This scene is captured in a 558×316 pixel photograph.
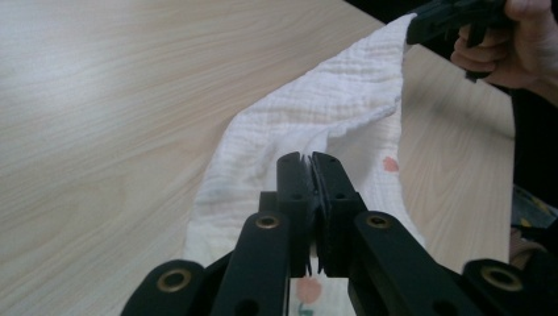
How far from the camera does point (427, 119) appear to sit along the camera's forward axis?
356 mm

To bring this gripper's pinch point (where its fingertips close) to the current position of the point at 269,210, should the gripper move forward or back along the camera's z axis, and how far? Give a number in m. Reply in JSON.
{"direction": "back", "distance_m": 0.029}

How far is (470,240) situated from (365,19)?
456 millimetres

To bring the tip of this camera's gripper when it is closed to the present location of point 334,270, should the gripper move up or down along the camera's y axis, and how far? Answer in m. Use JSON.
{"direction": "down", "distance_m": 0.023}

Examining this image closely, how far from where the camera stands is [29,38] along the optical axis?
9.56 inches

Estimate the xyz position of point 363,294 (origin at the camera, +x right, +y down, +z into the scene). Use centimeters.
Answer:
(2.0, 3.2, 6.8)

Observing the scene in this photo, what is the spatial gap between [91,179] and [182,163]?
0.183ft

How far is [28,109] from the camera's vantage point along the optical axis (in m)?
0.196

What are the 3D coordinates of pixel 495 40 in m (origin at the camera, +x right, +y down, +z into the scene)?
(0.222, -0.121, 0.291)

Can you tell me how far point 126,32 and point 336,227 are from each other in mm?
310

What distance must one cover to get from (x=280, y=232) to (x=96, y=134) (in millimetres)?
186

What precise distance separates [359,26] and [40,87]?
47.5 cm

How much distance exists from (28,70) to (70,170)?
10.8 cm

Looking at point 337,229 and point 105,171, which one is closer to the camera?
point 337,229

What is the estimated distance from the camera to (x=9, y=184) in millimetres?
161

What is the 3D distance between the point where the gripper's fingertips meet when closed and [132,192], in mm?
122

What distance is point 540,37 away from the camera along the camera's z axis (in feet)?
0.885

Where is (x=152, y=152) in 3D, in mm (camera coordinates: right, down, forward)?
(-91, -4, 203)

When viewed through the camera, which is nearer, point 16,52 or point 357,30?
point 16,52

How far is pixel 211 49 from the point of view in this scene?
12.44 inches

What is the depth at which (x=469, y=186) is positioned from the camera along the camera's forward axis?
0.946 feet

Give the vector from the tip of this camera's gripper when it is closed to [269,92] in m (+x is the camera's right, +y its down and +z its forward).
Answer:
(-0.020, -0.074, 0.179)

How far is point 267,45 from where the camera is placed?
360mm

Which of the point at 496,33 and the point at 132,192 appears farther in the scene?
the point at 496,33

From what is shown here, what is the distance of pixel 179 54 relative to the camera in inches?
11.46

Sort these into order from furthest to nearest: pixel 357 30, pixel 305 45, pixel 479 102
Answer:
1. pixel 357 30
2. pixel 479 102
3. pixel 305 45

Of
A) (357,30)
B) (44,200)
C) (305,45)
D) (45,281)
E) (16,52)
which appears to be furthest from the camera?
(357,30)
